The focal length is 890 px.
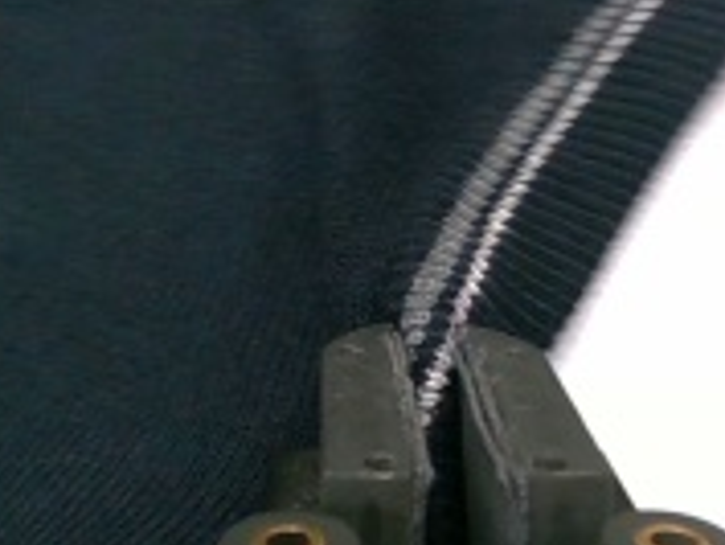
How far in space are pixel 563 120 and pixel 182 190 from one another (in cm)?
6.3

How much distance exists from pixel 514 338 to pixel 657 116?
0.133 feet

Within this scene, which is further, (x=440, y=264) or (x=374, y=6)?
(x=374, y=6)

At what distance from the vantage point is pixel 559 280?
115 millimetres

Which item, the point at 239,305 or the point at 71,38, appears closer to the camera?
the point at 239,305

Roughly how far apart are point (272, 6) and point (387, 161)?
0.164 feet

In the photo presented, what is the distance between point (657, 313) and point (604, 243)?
0.011 m

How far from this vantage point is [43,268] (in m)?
0.143

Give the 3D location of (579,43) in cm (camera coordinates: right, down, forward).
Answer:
(3.1, -3.2, 13.0)

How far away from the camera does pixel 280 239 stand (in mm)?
138

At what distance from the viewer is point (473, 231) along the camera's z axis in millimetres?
116

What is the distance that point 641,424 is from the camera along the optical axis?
0.403 ft

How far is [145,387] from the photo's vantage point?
12.5 cm

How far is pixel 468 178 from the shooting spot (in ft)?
0.394

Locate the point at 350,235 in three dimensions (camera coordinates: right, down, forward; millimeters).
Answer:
(-2, -5, 130)

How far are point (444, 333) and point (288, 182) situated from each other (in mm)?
45

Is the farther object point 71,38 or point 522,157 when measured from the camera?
point 71,38

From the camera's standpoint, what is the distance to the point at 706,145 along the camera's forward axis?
131 mm

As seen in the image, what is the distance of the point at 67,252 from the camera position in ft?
0.474

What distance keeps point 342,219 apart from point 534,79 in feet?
0.110

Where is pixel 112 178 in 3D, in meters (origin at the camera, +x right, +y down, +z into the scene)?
(-0.043, -0.016, 0.153)
